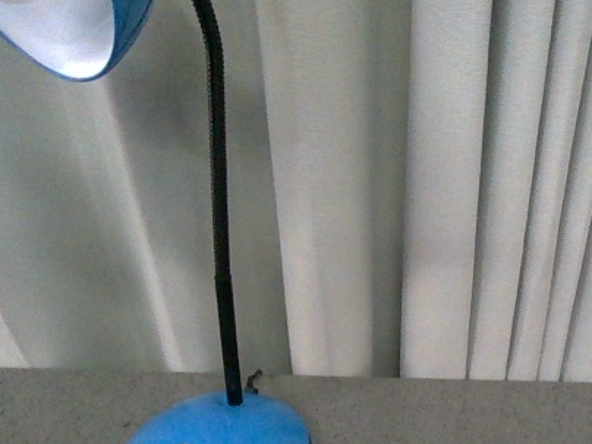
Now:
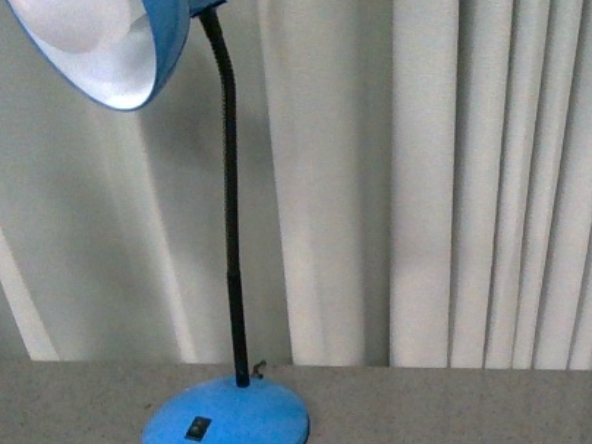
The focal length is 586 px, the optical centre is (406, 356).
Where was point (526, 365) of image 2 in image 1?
[555, 377]
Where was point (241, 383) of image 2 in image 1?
[232, 400]
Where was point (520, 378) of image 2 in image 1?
[548, 393]
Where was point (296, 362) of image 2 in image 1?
[296, 372]
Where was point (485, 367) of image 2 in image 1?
[509, 379]
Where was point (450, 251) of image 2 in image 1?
[474, 250]
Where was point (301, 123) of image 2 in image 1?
[302, 100]
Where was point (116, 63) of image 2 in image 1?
[70, 22]
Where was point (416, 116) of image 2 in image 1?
[440, 92]
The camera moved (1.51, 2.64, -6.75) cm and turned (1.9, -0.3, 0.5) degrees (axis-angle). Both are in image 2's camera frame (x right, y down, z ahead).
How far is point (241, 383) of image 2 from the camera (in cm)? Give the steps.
In image 1: (232, 400)
Lens distortion: small
Without the rotation = (232, 400) rotated by (-1.9, 0.3, -0.5) degrees = (235, 421)
Disparity in y = 421 − 383 = 38 px
Pixels from centre = 421 − 356 = 65 px
Depth = (focal length × move down − pixels from centre × move ahead) / disparity = (586 × 2.64 − 65 × (-6.75)) / 38 = (1547.04 − (-438.75)) / 38 = 1985.79 / 38 = 52.3 cm
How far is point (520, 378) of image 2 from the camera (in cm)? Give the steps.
In image 1: (548, 393)
Lens distortion: small
Without the rotation = (548, 393) rotated by (-1.9, 0.3, -0.5) degrees = (552, 411)
Disparity in y = 411 − 378 = 33 px
Pixels from centre = 411 − 356 = 55 px
Depth = (focal length × move down − pixels from centre × move ahead) / disparity = (586 × 2.64 − 55 × (-6.75)) / 33 = (1547.04 − (-371.25)) / 33 = 1918.29 / 33 = 58.1 cm
